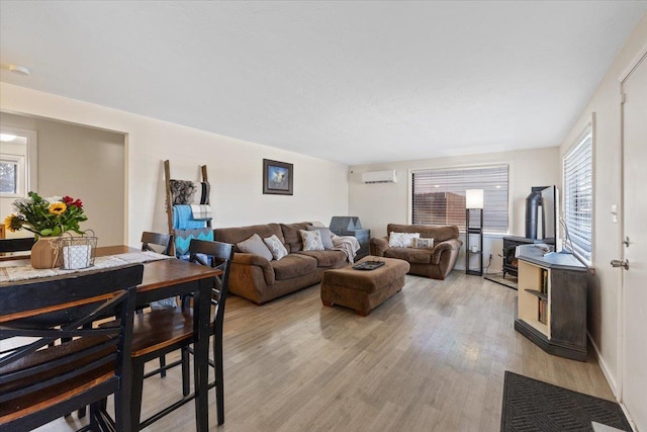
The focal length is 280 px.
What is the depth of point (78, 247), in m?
1.388
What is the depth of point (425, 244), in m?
5.277
